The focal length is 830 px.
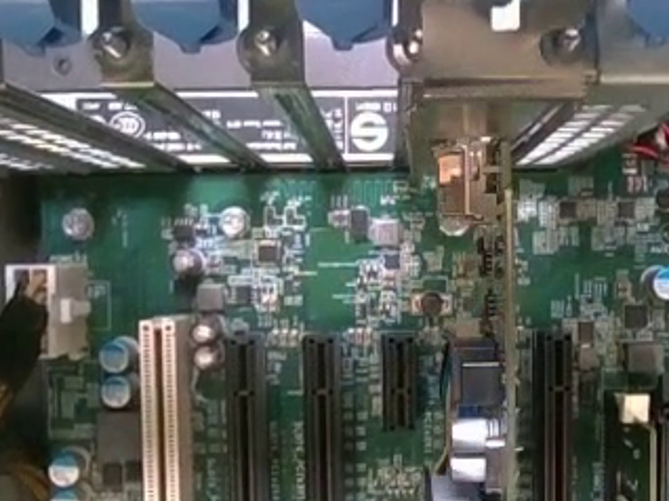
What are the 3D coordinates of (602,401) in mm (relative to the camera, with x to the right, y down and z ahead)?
(73, 41, 218)

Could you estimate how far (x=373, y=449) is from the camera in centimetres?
22.2

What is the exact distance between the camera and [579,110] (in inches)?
5.04

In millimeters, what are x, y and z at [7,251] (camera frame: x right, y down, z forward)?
(-86, 1, 226)

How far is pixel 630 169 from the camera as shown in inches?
8.60

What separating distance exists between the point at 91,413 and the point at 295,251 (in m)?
0.070

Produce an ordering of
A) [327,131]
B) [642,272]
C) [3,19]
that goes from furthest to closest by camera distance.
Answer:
[642,272]
[327,131]
[3,19]

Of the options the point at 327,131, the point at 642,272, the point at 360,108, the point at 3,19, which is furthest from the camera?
the point at 642,272

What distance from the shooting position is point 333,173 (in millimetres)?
225

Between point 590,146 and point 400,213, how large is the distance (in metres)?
0.064

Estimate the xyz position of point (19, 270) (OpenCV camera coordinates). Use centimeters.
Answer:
(-7.5, 0.5, 20.5)

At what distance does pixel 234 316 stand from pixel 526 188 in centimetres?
8.6

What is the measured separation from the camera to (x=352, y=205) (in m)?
0.224

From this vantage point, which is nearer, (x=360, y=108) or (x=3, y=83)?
(x=3, y=83)

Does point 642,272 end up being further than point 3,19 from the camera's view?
Yes

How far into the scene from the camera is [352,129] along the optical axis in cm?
16.3

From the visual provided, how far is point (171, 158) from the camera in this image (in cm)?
20.1

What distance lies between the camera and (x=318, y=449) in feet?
0.719

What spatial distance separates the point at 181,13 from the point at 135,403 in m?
0.142

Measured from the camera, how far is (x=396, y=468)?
0.728 ft

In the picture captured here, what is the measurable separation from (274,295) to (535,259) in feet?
0.232

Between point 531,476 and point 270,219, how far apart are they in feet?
0.324
